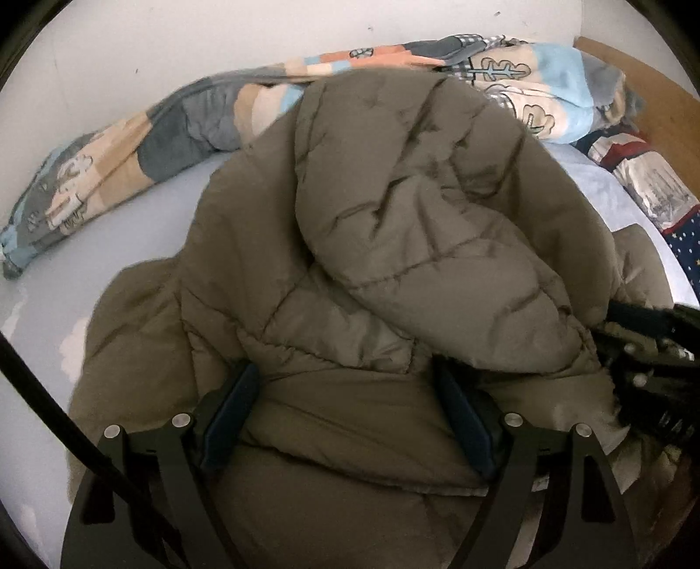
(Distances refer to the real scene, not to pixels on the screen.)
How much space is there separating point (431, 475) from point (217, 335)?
10.3cm

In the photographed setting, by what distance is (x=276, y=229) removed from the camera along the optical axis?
109mm

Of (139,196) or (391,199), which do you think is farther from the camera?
(139,196)

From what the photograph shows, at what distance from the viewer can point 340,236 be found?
0.294 feet

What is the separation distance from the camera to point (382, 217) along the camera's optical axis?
0.294 ft

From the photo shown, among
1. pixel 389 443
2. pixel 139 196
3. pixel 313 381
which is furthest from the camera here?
pixel 139 196

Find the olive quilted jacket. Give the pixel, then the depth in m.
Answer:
[393,244], 0.088 m

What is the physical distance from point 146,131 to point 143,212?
0.142 metres

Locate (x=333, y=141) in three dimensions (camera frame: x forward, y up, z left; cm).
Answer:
(9.4, 5.9, 0.6)

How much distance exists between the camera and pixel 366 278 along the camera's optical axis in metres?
0.088

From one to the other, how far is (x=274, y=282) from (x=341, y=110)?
0.080 metres

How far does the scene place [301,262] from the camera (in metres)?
0.113

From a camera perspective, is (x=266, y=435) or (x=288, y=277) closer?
(x=266, y=435)

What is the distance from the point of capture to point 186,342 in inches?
4.37

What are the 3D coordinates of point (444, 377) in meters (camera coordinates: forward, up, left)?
(0.099, -0.034, -0.038)

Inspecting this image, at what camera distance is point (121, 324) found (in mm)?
106

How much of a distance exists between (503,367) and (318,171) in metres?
0.101

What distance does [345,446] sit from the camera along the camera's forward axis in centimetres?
8.3
